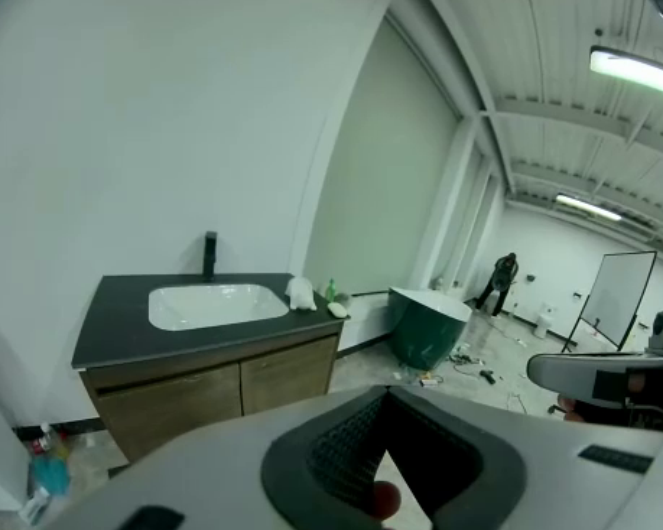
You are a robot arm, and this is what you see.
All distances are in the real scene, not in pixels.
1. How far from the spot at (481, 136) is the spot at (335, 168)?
226.5 cm
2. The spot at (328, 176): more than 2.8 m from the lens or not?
no
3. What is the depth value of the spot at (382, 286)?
203.9 cm
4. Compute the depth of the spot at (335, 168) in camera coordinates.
128.3 cm
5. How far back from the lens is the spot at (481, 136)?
213.0 cm
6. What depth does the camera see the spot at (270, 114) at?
79.1 cm
